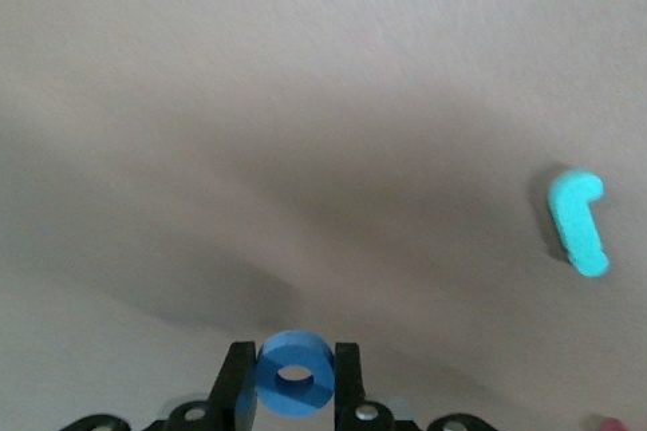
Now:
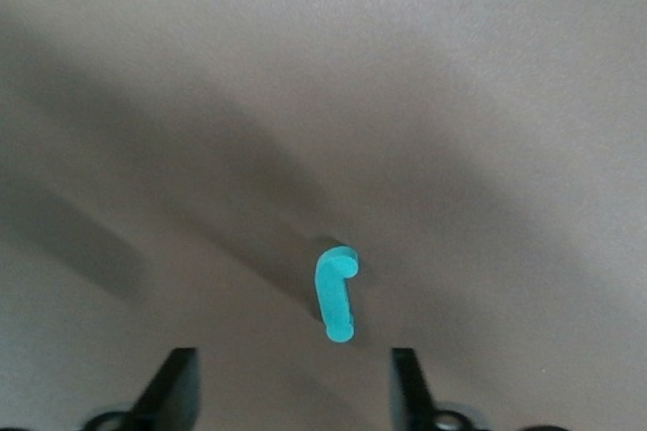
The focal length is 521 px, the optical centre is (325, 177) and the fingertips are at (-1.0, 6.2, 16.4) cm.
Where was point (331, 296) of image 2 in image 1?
[576, 222]
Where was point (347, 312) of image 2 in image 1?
[597, 239]
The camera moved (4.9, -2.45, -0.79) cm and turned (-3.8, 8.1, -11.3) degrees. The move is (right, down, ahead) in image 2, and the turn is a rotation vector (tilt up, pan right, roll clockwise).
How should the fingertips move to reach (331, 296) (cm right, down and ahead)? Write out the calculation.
Same point in image 1: (576, 222)
Lens distortion: small
Corrected for the turn = (576, 222) rotated by (3.8, -8.1, 11.3) degrees = (480, 224)
Shift in x = 480 - 331 = 149 px
Pixels from centre = 480 - 325 = 155 px
Depth = (focal length · move right - pixels from centre · move ahead) / shift = (521 · 4.9 - 155 · (-0.79)) / 149 = (2552.9 - (-122.45)) / 149 = 2675.35 / 149 = 18.0 cm
Right of the camera = (x - centre x) · depth / focal length = (331 - 325) · 18.0 / 521 = 0.2 cm
Down from the camera = (y - centre y) · depth / focal length = (296 - 177) · 18.0 / 521 = 4.1 cm
Offset = (right, down, depth) - fingertips = (0.2, 4.1, 18.0) - (-1.0, 6.2, 16.4) = (1.2, -2.1, 1.6) cm
Would the fingertips close on that exact spot? no
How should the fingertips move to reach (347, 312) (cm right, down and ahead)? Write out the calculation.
Same point in image 1: (597, 239)
Lens distortion: small
Corrected for the turn = (597, 239) rotated by (3.8, -8.1, 11.3) degrees = (495, 243)
Shift in x = 495 - 347 = 148 px
Pixels from centre = 495 - 325 = 170 px
Depth = (focal length · move right - pixels from centre · move ahead) / shift = (521 · 4.9 - 170 · (-0.79)) / 148 = (2552.9 - (-134.3)) / 148 = 2687.2 / 148 = 18.2 cm
Right of the camera = (x - centre x) · depth / focal length = (347 - 325) · 18.2 / 521 = 0.8 cm
Down from the camera = (y - centre y) · depth / focal length = (312 - 177) · 18.2 / 521 = 4.7 cm
Offset = (right, down, depth) - fingertips = (0.8, 4.7, 18.2) - (-1.0, 6.2, 16.4) = (1.8, -1.5, 1.8) cm
Would the fingertips close on that exact spot? no
